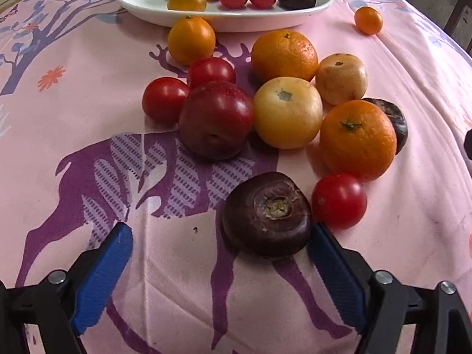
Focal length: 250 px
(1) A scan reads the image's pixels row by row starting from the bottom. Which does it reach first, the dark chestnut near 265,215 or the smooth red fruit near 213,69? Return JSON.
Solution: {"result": "the dark chestnut"}
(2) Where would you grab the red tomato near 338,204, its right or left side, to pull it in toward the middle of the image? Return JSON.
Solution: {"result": "left"}
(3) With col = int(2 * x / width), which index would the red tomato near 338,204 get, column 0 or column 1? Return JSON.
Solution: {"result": "column 1"}
